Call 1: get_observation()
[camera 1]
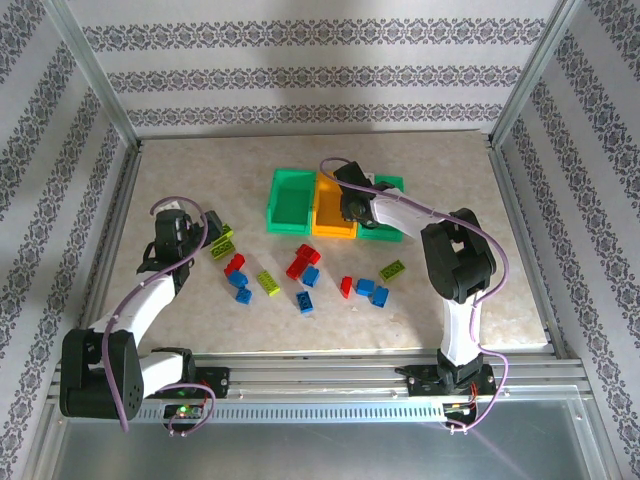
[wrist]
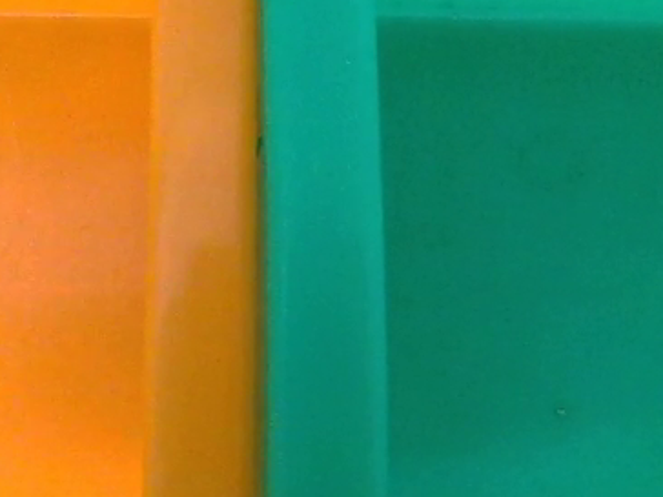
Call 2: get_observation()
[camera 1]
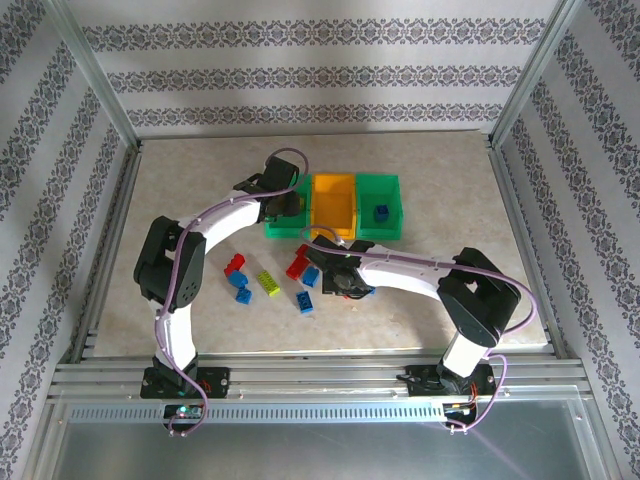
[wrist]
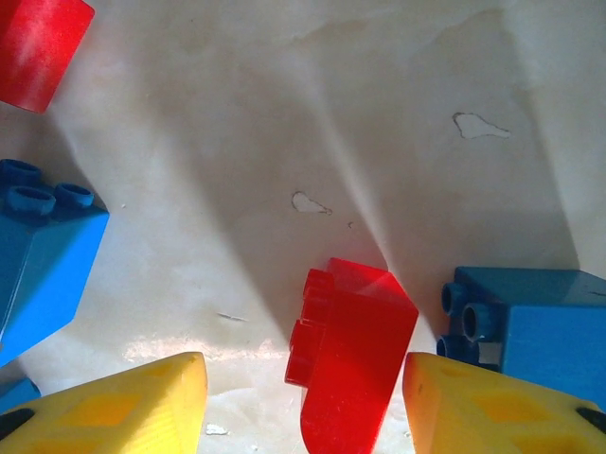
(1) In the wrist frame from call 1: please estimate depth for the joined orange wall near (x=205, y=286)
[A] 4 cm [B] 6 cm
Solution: B
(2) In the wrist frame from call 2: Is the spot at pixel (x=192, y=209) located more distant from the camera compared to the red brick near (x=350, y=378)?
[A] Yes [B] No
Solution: A
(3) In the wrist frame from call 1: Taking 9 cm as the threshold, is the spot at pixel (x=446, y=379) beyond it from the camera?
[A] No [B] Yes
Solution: B
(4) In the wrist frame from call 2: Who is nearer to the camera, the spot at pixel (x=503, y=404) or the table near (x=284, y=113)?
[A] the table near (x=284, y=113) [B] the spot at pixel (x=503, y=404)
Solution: B
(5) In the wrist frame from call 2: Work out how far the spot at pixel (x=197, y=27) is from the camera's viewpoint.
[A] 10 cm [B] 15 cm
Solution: A
